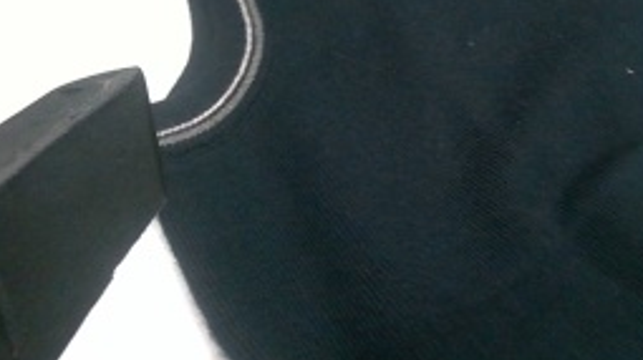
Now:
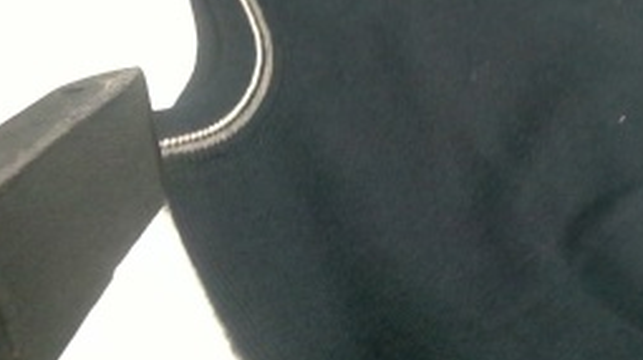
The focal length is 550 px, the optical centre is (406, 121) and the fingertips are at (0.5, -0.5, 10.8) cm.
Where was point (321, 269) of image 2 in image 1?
[298, 251]
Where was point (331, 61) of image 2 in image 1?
[322, 42]
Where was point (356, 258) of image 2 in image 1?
[333, 237]
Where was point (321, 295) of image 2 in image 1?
[296, 278]
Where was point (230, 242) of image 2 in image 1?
[210, 230]
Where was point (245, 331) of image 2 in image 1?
[218, 317]
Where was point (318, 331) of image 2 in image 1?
[291, 313]
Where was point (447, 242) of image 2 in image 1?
[432, 216]
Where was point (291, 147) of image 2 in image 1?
[275, 131]
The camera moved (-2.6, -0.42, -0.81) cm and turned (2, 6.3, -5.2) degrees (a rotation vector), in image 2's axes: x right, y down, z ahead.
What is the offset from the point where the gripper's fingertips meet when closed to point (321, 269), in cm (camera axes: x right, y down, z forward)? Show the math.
Same point in image 1: (298, 251)
Lens distortion: small
With the camera's turn undone = (298, 251) rotated by (-2, -6.3, 5.2) degrees = (220, 262)
Disparity in x = 220 − 321 = -101 px
Pixels from centre = 220 − 406 = -186 px
Depth = (focal length × move right − pixels from centre × move ahead) ÷ disparity = (550 × (-2.6) − (-186) × (-0.81)) ÷ (-101) = (-1430 − 150.66) ÷ (-101) = -1580.66 ÷ (-101) = 15.7 cm
Right of the camera = (x − centre x) × depth ÷ focal length = (321 − 406) × 15.7 ÷ 550 = -2.4 cm
Down from the camera = (y − centre y) × depth ÷ focal length = (269 − 121) × 15.7 ÷ 550 = 4.2 cm
Offset = (right, down, depth) − fingertips = (-2.4, 4.2, 15.7) − (0.5, -0.5, 10.8) = (-2.9, 4.7, 4.9) cm
Is that point where the fingertips would close? no
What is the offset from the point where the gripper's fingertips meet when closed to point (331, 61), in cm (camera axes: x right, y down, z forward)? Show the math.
Same point in image 1: (322, 42)
Lens distortion: small
With the camera's turn undone = (322, 42) rotated by (-2, -6.3, 5.2) degrees = (266, 50)
Disparity in x = 266 − 331 = -65 px
Pixels from centre = 266 − 406 = -140 px
Depth = (focal length × move right − pixels from centre × move ahead) ÷ disparity = (550 × (-2.6) − (-140) × (-0.81)) ÷ (-65) = (-1430 − 113.4) ÷ (-65) = -1543.4 ÷ (-65) = 23.7 cm
Right of the camera = (x − centre x) × depth ÷ focal length = (331 − 406) × 23.7 ÷ 550 = -3.2 cm
Down from the camera = (y − centre y) × depth ÷ focal length = (61 − 121) × 23.7 ÷ 550 = -2.6 cm
Offset = (right, down, depth) − fingertips = (-3.2, -2.6, 23.7) − (0.5, -0.5, 10.8) = (-3.7, -2.1, 12.9) cm
Is that point where the fingertips would close? no
